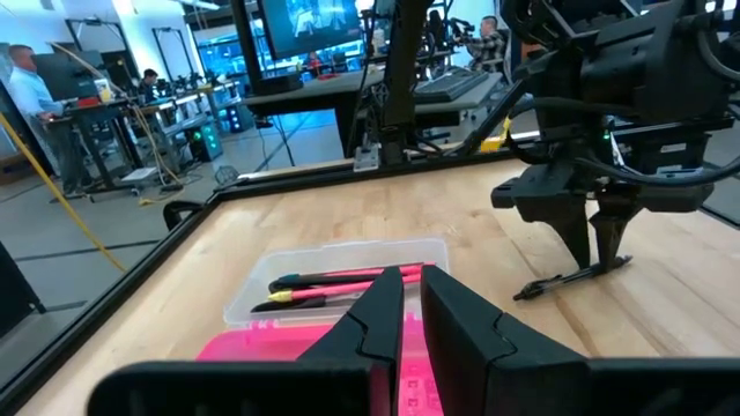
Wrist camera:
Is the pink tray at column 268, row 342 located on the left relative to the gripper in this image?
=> yep
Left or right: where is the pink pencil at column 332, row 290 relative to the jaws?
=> left
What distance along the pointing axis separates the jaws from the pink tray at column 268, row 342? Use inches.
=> 6.5 in
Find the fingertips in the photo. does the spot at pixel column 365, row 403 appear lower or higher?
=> lower
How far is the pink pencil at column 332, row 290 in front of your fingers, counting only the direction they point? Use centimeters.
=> 24.1 cm
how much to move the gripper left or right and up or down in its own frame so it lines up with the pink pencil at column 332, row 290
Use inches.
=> 2.1 in to the left and 6.1 in down
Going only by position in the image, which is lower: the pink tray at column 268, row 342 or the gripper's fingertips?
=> the pink tray at column 268, row 342
